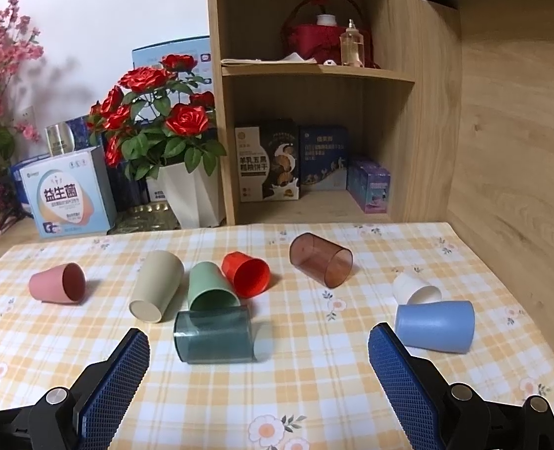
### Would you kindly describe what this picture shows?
The picture shows cups of various colours lying on a table with a checked, floral cloth, with flowers, boxes and a wooden shelf unit behind them and a gripper's fingers in the foreground.

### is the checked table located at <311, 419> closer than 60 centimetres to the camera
Yes.

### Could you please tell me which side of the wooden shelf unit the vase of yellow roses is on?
The roses are actually red rather than yellow, and their vase is to the left of the shelf unit.

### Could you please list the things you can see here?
I can see several coloured cups, a checked tablecloth, a vase of red roses, some boxes, a wooden shelf unit and two gripper fingers.

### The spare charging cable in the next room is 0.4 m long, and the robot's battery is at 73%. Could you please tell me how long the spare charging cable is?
The spare charging cable is 0.4 m long.

